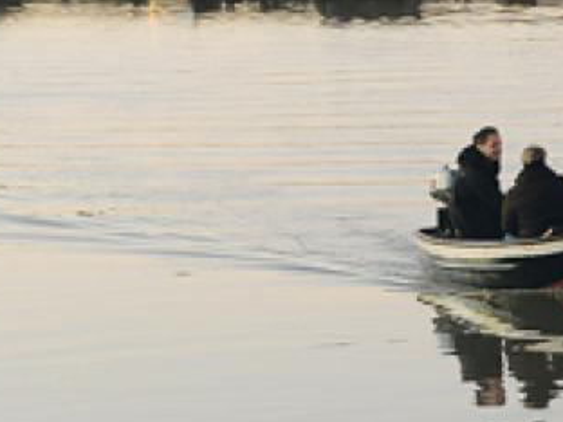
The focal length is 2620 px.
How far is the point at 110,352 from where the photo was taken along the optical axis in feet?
70.2

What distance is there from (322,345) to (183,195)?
12955mm

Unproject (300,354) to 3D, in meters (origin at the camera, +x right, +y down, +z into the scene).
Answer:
(0.15, 1.15, 21.09)

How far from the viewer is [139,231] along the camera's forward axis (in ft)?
101

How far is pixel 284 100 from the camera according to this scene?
169ft

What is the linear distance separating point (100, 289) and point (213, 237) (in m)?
4.57

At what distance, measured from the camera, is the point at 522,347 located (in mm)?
21850

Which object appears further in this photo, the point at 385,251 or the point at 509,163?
the point at 509,163

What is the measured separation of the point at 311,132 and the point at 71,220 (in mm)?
12604

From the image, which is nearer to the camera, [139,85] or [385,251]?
[385,251]

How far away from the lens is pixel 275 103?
166 ft

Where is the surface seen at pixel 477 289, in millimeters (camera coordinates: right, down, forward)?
(1856, 746, 24833)

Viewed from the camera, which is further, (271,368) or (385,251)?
(385,251)

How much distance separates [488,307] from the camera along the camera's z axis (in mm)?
24184

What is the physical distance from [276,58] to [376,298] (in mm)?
41691

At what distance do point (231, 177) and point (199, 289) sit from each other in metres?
11.0

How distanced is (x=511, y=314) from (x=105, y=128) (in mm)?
22847

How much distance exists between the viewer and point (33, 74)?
2423 inches

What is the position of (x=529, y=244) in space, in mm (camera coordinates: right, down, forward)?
(2282, 307, 24062)

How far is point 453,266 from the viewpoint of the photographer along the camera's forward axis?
25.0 m

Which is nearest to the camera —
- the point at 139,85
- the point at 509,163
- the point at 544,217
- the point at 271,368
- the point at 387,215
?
the point at 271,368

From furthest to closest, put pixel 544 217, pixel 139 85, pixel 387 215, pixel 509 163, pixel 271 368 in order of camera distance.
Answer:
pixel 139 85
pixel 509 163
pixel 387 215
pixel 544 217
pixel 271 368

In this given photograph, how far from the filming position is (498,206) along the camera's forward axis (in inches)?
1004
